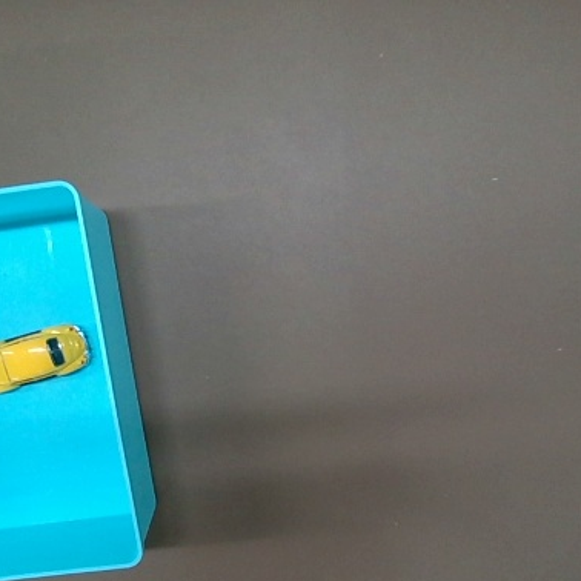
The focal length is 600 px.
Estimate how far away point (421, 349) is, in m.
0.57
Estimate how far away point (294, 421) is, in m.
0.58
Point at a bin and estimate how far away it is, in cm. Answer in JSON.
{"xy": [132, 446], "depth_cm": 53.1}
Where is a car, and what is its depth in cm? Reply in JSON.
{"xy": [31, 358], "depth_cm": 53.5}
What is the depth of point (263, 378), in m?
0.58
